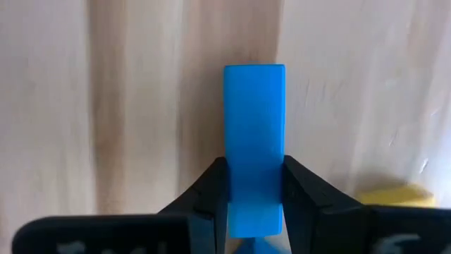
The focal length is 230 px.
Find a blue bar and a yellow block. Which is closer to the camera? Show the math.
Blue bar: at (254, 82), depth ≈ 8.8 cm
Yellow block: at (409, 195), depth ≈ 11.4 cm
Depths: 8.8 < 11.4
Closer: blue bar
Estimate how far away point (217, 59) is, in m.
0.106
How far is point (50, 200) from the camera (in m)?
0.121
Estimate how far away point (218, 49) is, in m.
0.105
